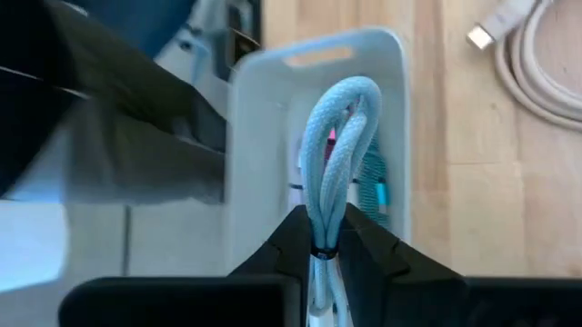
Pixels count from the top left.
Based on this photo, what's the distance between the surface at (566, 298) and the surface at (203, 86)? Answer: I'd say 175.4cm.
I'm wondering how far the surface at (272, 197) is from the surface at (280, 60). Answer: Looks like 12.7cm.
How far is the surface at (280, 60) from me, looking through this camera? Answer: Estimated at 24.0cm.
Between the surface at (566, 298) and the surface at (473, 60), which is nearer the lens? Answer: It looks like the surface at (566, 298) is nearer.
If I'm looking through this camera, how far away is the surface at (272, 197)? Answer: Looks like 28.7cm.
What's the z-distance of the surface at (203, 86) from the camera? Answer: 164.3cm, roughly.
